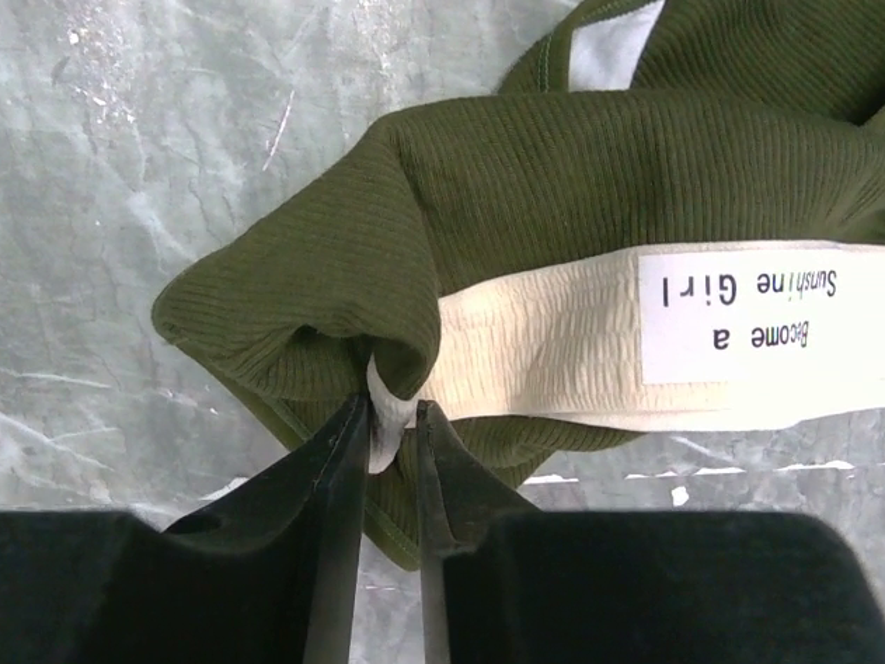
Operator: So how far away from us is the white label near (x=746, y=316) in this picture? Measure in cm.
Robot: I'd estimate 13.0 cm.
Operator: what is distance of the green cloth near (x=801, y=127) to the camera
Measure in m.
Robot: Looks like 0.132 m.
